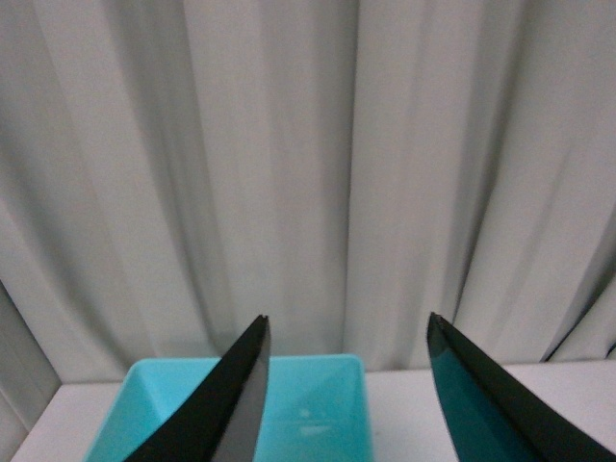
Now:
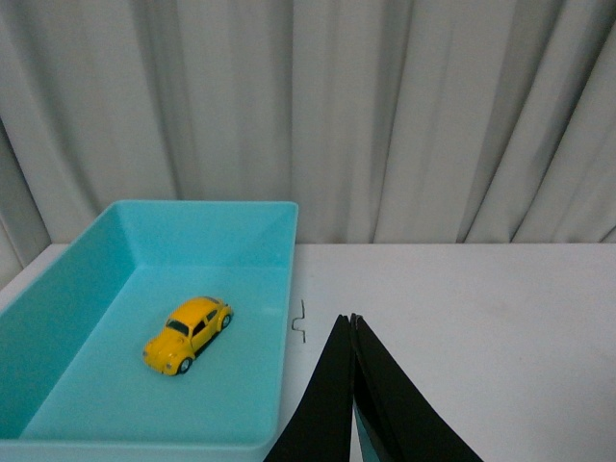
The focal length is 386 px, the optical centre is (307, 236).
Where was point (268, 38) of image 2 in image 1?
[320, 169]
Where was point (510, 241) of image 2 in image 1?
[605, 358]
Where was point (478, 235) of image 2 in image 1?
[570, 354]
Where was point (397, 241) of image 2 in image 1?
hidden
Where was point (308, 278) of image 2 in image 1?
[373, 436]
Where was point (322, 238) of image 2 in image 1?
[381, 366]
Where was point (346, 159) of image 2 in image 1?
[414, 290]
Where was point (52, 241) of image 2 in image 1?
[62, 382]
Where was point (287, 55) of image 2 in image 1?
[344, 185]
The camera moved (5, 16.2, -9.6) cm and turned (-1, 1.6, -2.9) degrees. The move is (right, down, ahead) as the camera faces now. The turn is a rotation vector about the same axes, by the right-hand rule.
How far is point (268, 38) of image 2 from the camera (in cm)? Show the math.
In image 1: (320, 169)
Lens distortion: small
Without the rotation = (320, 169) rotated by (1, -1.6, 2.9) degrees = (313, 163)
Shift in y = 163 - 38 = 125 px
Pixels from centre = 163 - 236 = -73 px
Depth = (focal length * move down - pixels from centre * move ahead) / shift = (386 * 16.2 - (-73) * (-9.6)) / 125 = (6253.2 - 700.8) / 125 = 5552.4 / 125 = 44.4 cm
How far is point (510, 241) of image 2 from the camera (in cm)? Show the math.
In image 1: (605, 358)
Lens distortion: small
Without the rotation = (605, 358) rotated by (1, -1.6, 2.9) degrees = (580, 362)
Shift in y = 362 - 241 = 121 px
Pixels from centre = 362 - 236 = 126 px
Depth = (focal length * move down - pixels from centre * move ahead) / shift = (386 * 16.2 - 126 * (-9.6)) / 121 = (6253.2 - (-1209.6)) / 121 = 7462.8 / 121 = 61.7 cm
